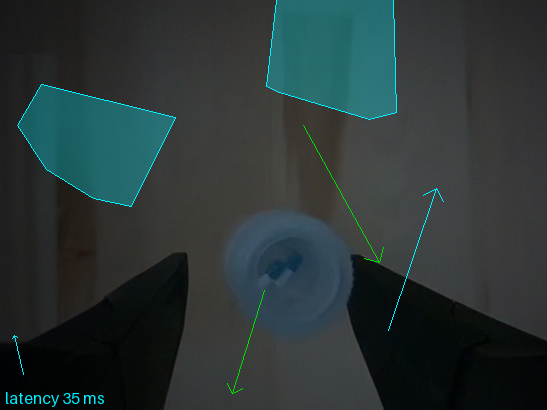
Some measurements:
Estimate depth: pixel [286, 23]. 161 mm
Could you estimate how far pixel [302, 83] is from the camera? 160 mm
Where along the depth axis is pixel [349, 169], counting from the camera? 162 mm
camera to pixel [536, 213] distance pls 175 mm
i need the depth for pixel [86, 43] 146 mm
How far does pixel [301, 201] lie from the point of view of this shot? 158 mm
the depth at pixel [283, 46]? 160 mm
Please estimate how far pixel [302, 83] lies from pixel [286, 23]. 27 mm
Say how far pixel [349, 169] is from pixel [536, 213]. 88 mm
